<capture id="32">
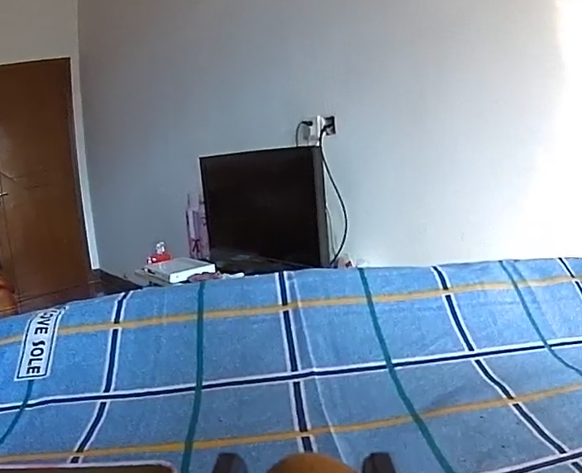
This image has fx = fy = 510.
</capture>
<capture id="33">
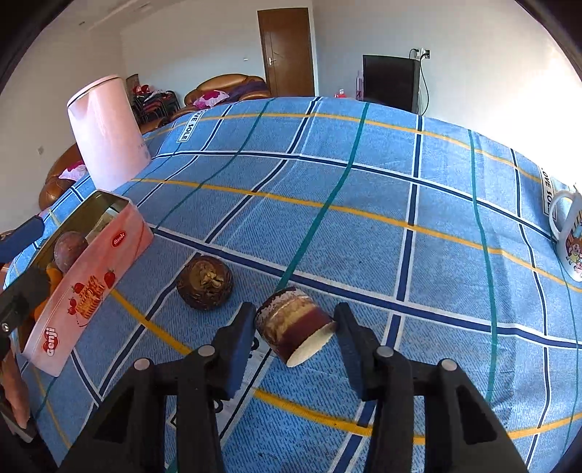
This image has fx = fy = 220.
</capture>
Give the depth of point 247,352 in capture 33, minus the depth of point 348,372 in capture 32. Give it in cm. -30.1 cm
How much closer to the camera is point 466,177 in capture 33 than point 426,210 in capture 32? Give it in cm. 136.0 cm
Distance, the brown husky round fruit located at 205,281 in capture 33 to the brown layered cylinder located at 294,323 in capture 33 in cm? 6.4 cm
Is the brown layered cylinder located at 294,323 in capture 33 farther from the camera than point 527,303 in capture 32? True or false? false
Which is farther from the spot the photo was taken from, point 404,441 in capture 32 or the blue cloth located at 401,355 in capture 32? the blue cloth located at 401,355 in capture 32
